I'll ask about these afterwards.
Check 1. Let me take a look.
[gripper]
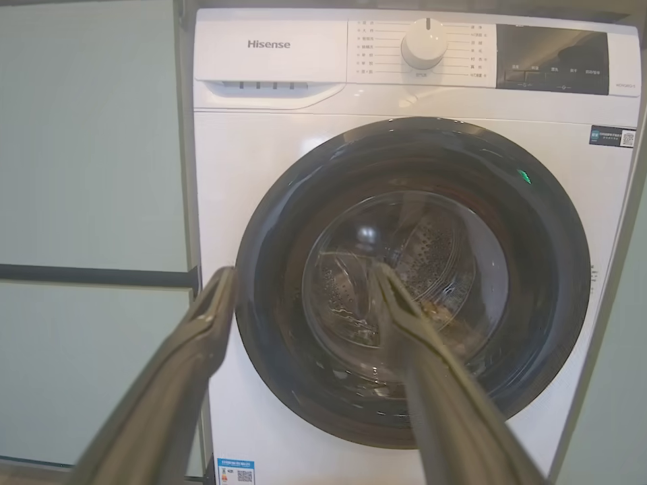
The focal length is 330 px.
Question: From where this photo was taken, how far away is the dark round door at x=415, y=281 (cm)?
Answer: Roughly 50.1 cm.

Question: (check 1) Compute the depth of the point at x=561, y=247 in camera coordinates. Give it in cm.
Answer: I'd estimate 43.3 cm.

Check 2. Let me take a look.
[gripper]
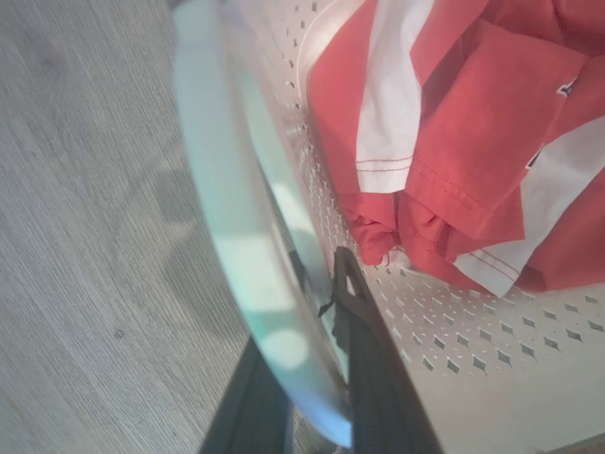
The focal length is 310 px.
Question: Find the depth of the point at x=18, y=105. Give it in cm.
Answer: Somewhere near 26.4 cm.

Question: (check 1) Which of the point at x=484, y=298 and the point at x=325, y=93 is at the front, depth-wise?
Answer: The point at x=325, y=93 is closest.

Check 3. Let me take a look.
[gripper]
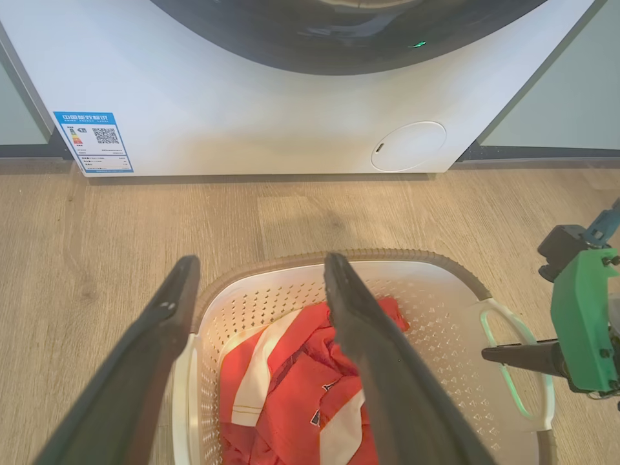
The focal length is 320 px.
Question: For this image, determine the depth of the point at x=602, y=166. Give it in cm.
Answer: I'd estimate 76.8 cm.

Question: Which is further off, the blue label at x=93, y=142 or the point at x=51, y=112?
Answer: The blue label at x=93, y=142.

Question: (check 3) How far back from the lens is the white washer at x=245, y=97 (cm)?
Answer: Looks like 35.3 cm.

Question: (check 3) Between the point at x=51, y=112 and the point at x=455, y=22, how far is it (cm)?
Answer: Roughly 41.9 cm in a straight line.

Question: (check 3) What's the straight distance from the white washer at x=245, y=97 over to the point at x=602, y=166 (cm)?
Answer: Estimated: 84.4 cm.

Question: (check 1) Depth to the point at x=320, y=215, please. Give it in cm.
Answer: Roughly 44.5 cm.

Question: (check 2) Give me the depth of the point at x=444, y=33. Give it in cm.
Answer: About 12.6 cm.

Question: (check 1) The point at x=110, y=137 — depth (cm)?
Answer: The camera is 42.9 cm from the point at x=110, y=137.

